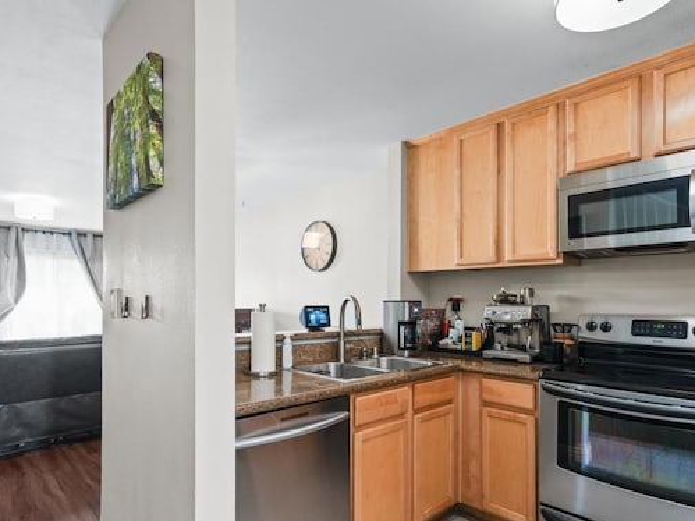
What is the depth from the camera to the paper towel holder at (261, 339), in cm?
201.5
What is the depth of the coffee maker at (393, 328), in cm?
277.1
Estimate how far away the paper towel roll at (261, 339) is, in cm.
201.4
